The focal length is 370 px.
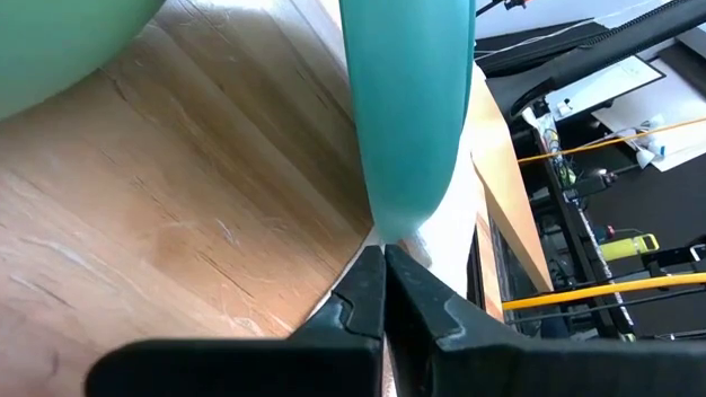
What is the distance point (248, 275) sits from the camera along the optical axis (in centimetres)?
14.9

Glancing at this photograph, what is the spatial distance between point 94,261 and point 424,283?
0.310ft

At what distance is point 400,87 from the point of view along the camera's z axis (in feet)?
0.392

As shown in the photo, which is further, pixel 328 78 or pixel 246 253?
pixel 328 78

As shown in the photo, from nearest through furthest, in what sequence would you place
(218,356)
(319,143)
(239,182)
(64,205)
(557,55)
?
(218,356)
(64,205)
(239,182)
(319,143)
(557,55)

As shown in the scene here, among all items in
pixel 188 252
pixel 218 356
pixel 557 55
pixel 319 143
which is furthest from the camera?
pixel 557 55

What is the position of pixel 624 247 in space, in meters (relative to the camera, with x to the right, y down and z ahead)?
(1.572, 0.284, 2.112)

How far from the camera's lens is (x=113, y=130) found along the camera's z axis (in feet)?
0.400

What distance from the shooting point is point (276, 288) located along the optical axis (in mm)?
159

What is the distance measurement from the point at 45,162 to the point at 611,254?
262.1 cm

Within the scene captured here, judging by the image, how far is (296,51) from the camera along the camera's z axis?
9.54 inches

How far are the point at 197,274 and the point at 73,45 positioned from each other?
0.086m

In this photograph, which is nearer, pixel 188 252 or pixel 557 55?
pixel 188 252

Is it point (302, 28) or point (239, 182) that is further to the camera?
point (302, 28)

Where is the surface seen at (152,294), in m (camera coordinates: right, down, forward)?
(-0.064, 0.031, 0.115)

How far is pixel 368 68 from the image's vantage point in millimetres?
118

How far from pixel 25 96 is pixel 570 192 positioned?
7.831 ft

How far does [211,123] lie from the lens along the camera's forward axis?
0.160 meters

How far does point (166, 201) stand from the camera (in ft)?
0.425

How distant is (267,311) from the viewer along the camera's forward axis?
151 millimetres

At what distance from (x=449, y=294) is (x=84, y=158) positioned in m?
0.114

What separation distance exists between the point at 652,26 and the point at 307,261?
2279 mm

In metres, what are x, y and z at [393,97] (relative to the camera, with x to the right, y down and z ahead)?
(0.013, -0.034, 0.122)
